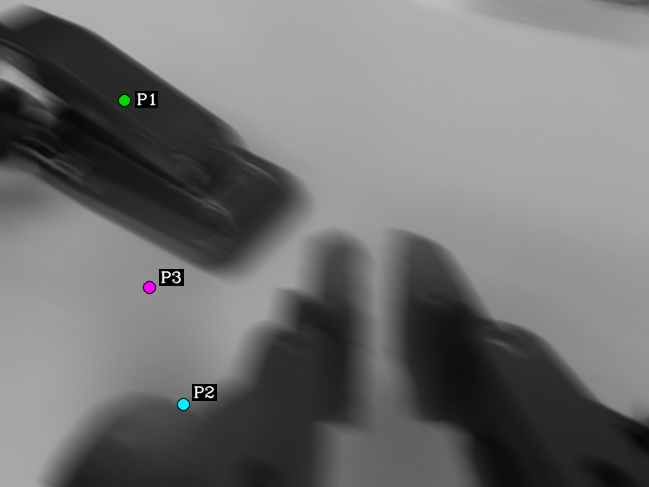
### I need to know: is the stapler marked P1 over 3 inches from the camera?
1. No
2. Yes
2.

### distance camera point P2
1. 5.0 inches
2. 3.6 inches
1.

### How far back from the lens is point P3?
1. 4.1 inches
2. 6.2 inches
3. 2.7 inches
2.

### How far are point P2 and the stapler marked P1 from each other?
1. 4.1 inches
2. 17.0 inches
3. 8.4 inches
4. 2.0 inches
1.

